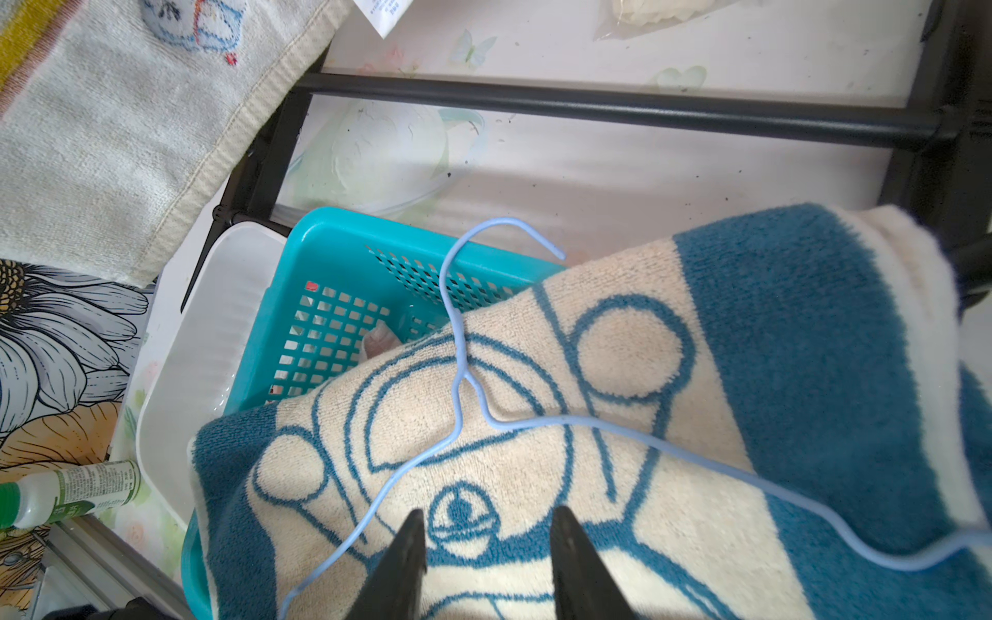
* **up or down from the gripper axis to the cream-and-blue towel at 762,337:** up
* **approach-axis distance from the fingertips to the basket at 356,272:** 19.4 cm
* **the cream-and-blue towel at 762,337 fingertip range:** 10.5 cm
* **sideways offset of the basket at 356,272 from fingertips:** 10.3 cm left
